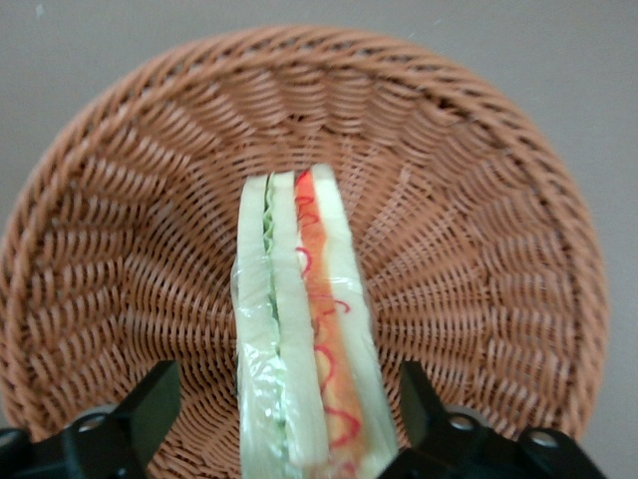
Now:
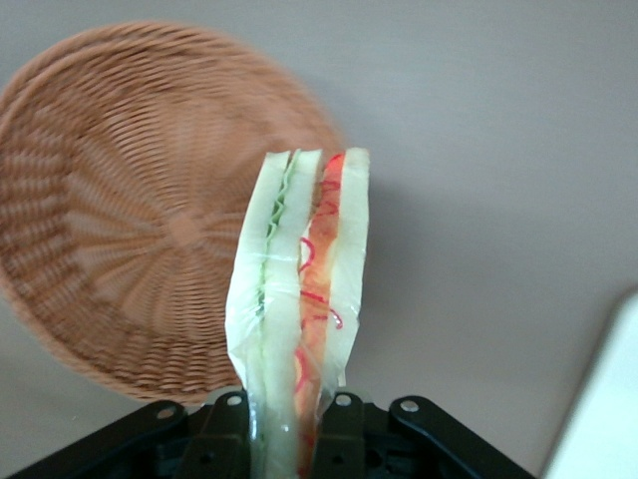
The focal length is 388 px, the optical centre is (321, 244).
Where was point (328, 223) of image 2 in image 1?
moved
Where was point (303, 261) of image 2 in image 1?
moved
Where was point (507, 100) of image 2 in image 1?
out of view
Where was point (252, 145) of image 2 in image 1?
[435, 240]
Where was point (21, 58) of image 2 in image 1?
[148, 36]
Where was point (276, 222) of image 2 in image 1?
moved
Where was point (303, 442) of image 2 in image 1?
moved
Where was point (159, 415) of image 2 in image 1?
on the gripper
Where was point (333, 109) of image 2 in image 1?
hidden
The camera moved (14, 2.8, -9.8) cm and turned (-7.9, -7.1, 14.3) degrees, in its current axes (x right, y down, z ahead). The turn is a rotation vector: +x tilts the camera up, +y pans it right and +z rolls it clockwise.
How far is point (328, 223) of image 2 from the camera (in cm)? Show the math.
Match in image 1: it moved, so can't triangulate
Depth by eye ≈ 14.5 cm
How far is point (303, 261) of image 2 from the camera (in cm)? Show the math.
Match in image 1: it moved, so can't triangulate
Depth by eye ≈ 13.5 cm
